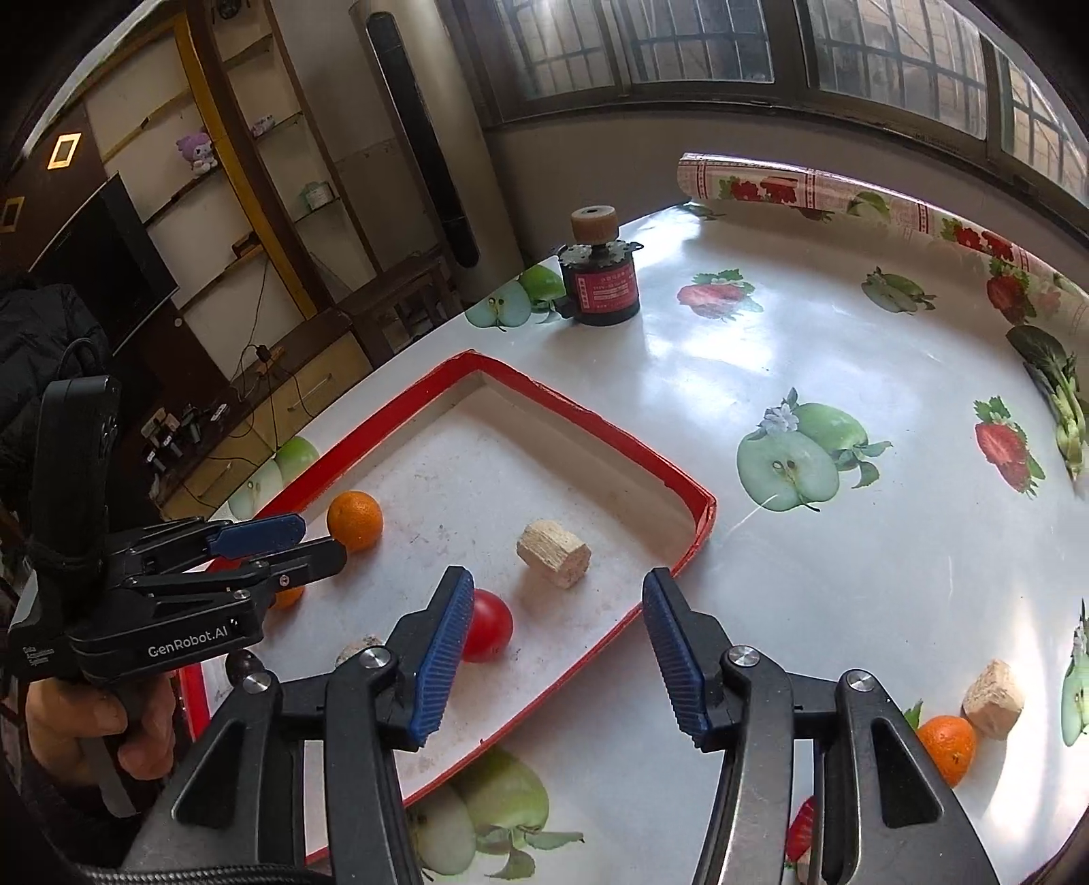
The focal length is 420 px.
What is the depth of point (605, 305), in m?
0.305
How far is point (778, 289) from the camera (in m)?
0.306
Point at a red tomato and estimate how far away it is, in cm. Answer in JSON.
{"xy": [493, 625], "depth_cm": 16.2}
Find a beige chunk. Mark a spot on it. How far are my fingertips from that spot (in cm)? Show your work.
Where the fingertips would meet: pixel (558, 584), depth ≈ 12.9 cm
Beige chunk: pixel (550, 548), depth ≈ 17.9 cm
Forward = object depth − fingertip depth = 17.9 − 12.9 = 5.0 cm
Right of the fingertips ≈ -0.3 cm
Down from the fingertips ≈ -0.2 cm
Total distance = √(forward² + right² + down²) = √(5.0² + (-0.3)² + (-0.2)²) = 5.0 cm
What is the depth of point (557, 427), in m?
0.250
